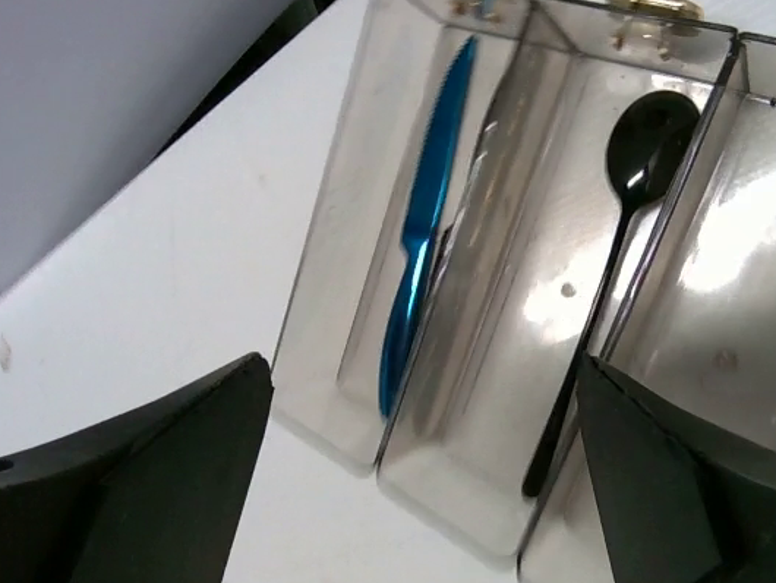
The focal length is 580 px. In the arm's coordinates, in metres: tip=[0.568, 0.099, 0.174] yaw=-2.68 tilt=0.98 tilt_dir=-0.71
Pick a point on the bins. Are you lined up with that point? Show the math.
Bins: pixel (769, 270)
Going straight down, the gripper lands at: (590, 336)
Error right in the picture ≈ 0.078 m
Error up in the picture ≈ 0.031 m
Picture right, in the arm's axes = (cos(yaw), sin(yaw)) = (cos(-2.68), sin(-2.68)) = (-0.895, -0.445)
Picture up, in the arm's axes = (-sin(yaw), cos(yaw)) = (0.445, -0.895)
Move = error right × picture right + error up × picture up = 0.078 × (-0.895, -0.445) + 0.031 × (0.445, -0.895) = (-0.056, -0.062) m
Goal = tip + move = (0.568, 0.099) + (-0.056, -0.062) = (0.512, 0.037) m
Length of the move = √((-0.056)² + (-0.062)²) = 0.084 m
Lined up (within 0.02 m)? 0.084 ≥ 0.02, so no
